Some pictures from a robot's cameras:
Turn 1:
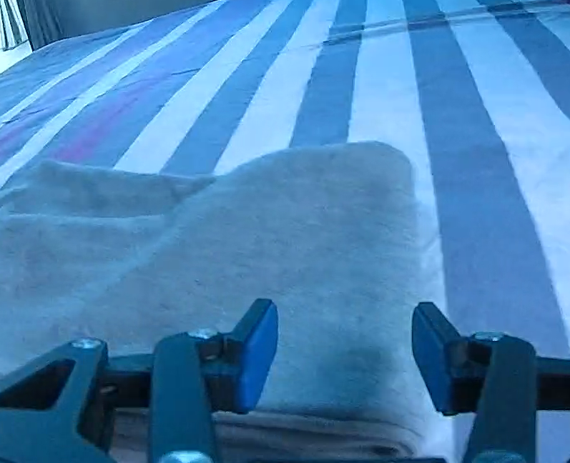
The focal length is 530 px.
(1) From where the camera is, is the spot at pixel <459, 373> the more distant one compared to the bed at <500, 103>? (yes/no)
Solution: No
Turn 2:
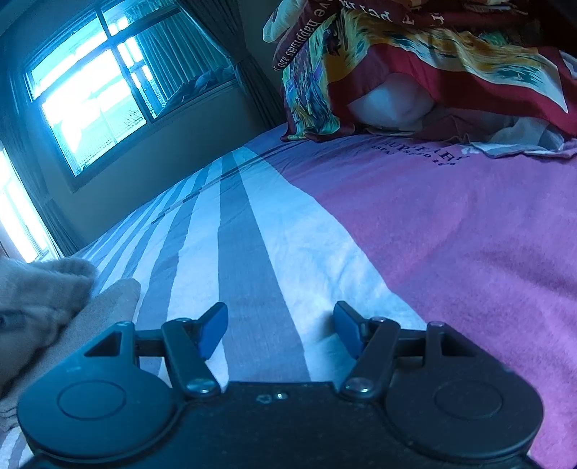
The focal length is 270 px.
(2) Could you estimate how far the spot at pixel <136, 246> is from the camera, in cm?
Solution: 54.0 centimetres
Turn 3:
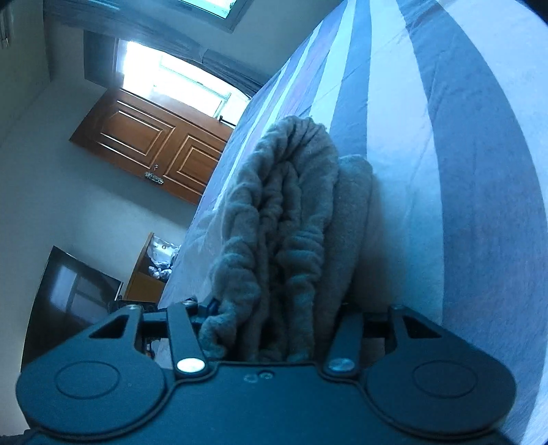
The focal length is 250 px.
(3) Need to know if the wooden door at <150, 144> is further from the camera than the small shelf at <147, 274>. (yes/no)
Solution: Yes
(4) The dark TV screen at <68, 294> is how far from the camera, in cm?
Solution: 143.9 centimetres
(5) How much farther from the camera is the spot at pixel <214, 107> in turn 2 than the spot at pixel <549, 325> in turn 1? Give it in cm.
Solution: 155.0 centimetres
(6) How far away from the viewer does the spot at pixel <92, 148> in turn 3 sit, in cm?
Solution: 182.4 centimetres
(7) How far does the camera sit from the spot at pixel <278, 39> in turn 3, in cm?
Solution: 129.0 centimetres
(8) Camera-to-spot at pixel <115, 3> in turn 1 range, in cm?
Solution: 188.4 centimetres
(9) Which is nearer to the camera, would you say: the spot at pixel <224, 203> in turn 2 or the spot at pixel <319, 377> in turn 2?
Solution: The spot at pixel <319, 377> in turn 2
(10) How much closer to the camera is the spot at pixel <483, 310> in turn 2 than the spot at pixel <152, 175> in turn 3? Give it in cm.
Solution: 193.8 centimetres
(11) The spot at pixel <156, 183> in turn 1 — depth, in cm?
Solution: 35.7 centimetres
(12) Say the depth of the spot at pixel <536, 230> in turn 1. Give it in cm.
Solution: 25.9 centimetres
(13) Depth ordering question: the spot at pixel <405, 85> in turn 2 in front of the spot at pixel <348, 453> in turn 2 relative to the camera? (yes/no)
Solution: No
